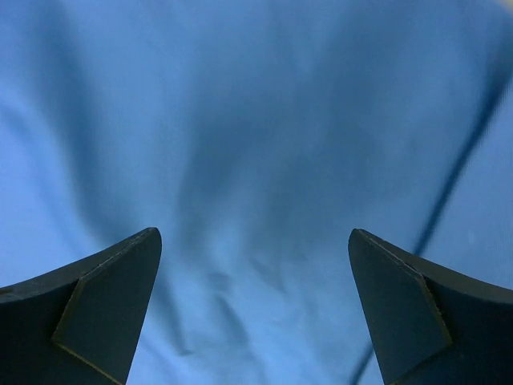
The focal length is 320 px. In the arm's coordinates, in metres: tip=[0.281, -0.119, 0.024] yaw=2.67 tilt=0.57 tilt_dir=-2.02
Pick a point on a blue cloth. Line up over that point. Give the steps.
Blue cloth: pixel (257, 130)
Going straight down, the gripper lands at: (249, 220)
Error right in the picture ≈ 0.004 m
Error up in the picture ≈ 0.046 m
Picture right, in the arm's axes = (cos(yaw), sin(yaw)) = (cos(2.67), sin(2.67)) = (-0.891, 0.454)
Picture up, in the arm's axes = (-sin(yaw), cos(yaw)) = (-0.454, -0.891)
Move = error right × picture right + error up × picture up = 0.004 × (-0.891, 0.454) + 0.046 × (-0.454, -0.891) = (-0.024, -0.039) m
New position = tip + move = (0.281, -0.119) + (-0.024, -0.039) = (0.257, -0.158) m
Length of the move = √((-0.024)² + (-0.039)²) = 0.046 m
Lined up to begin with (within 0.02 m)? 0.046 ≥ 0.02, so no
